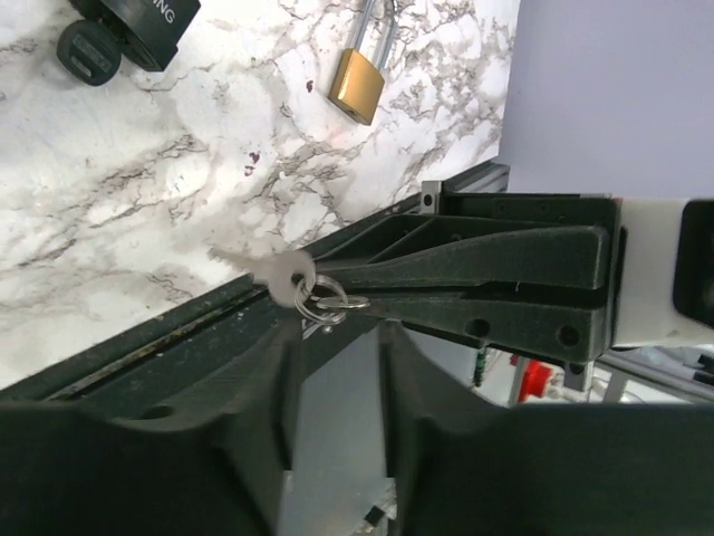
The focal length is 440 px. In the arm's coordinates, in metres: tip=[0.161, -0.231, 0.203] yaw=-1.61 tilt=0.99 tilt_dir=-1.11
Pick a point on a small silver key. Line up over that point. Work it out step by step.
Small silver key: at (273, 270)
Going straight down, the gripper lands at: (84, 218)
Offset right in the picture ≈ 0.007 m
Offset up in the picture ≈ 0.008 m (as if seen from straight overhead; perspective puts the point's pixel below the landing spot)
Picture right, in the arm's axes = (cos(yaw), sin(yaw)) = (cos(-1.61), sin(-1.61)) = (-0.039, -0.999)
Picture up, in the arm's axes = (-sin(yaw), cos(yaw)) = (0.999, -0.039)
Move = offset right × picture right + offset up × picture up = 0.007 × (-0.039, -0.999) + 0.008 × (0.999, -0.039) = (0.008, -0.007) m
New position = tip + move = (0.161, -0.231) + (0.008, -0.007) = (0.169, -0.238) m
Length of the move = √(0.008² + (-0.007)²) = 0.011 m
Lined up to begin with (within 0.02 m)? 0.011 < 0.02, so yes
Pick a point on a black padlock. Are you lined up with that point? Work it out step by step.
Black padlock: at (140, 28)
Going straight down, the gripper lands at: (84, 218)
Offset right in the picture ≈ 0.037 m
Offset up in the picture ≈ 0.098 m
Picture right, in the arm's axes = (cos(yaw), sin(yaw)) = (cos(-1.61), sin(-1.61)) = (-0.039, -0.999)
Picture up, in the arm's axes = (-sin(yaw), cos(yaw)) = (0.999, -0.039)
Move = offset right × picture right + offset up × picture up = 0.037 × (-0.039, -0.999) + 0.098 × (0.999, -0.039) = (0.096, -0.041) m
New position = tip + move = (0.161, -0.231) + (0.096, -0.041) = (0.257, -0.272) m
Length of the move = √(0.096² + (-0.041)²) = 0.104 m
Lined up (within 0.02 m)? 0.104 ≥ 0.02, so no
